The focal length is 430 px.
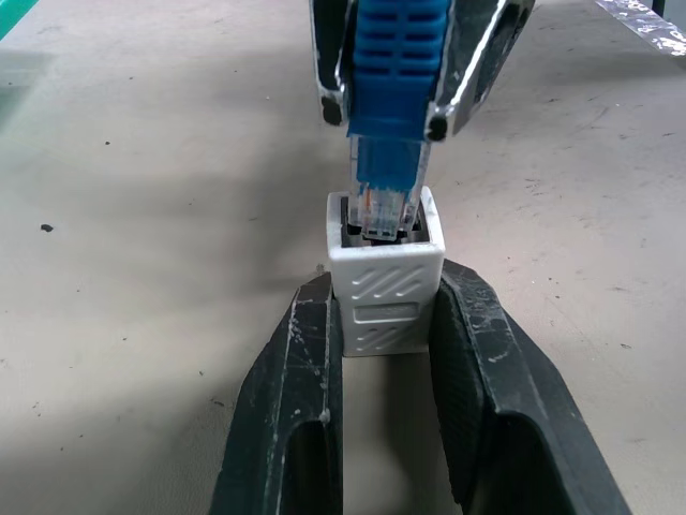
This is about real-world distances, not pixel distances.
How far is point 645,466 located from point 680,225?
0.229 ft

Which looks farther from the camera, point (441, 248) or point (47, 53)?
point (47, 53)

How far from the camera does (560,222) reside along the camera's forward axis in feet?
0.375

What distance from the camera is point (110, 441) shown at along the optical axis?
8.3 centimetres

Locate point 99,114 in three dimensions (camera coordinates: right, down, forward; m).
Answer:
(-0.092, -0.055, 0.157)

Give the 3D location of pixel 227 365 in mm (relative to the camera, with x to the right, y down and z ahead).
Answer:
(-25, 23, 92)

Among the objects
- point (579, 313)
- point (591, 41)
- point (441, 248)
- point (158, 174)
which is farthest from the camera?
point (591, 41)

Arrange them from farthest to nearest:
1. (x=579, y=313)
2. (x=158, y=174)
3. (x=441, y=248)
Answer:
(x=158, y=174), (x=579, y=313), (x=441, y=248)

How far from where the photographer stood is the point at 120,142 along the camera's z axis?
0.477 ft

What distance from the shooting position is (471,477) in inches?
2.53

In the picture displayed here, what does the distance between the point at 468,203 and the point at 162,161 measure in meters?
0.098

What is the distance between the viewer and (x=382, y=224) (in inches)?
3.02

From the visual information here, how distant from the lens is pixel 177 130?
14.8cm

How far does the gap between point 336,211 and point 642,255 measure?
0.081m

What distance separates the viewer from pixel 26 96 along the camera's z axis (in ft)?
0.548

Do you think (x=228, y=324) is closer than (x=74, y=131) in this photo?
Yes

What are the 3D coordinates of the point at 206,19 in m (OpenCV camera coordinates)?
(-0.068, -0.119, 0.207)

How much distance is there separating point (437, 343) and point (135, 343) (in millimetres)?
67

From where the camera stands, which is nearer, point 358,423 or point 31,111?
point 358,423

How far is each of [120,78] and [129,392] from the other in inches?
5.58

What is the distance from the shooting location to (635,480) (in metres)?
0.073

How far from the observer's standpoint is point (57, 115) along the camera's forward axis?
158 millimetres

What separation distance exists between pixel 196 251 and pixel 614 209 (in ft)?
0.378
